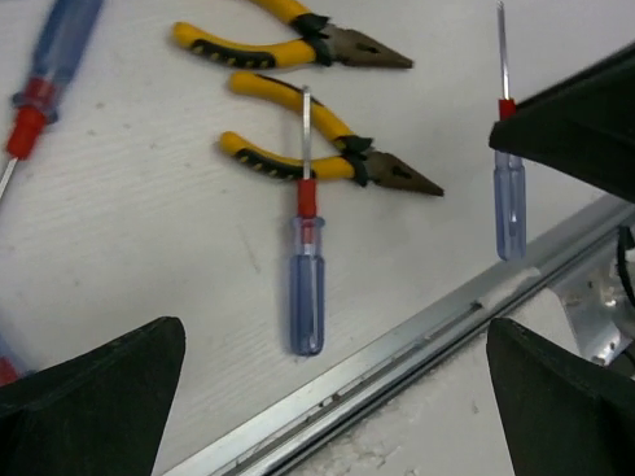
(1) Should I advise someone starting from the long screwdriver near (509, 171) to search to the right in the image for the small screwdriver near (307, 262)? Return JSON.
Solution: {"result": "no"}
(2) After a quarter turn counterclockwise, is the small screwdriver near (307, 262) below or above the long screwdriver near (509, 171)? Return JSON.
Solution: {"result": "below"}
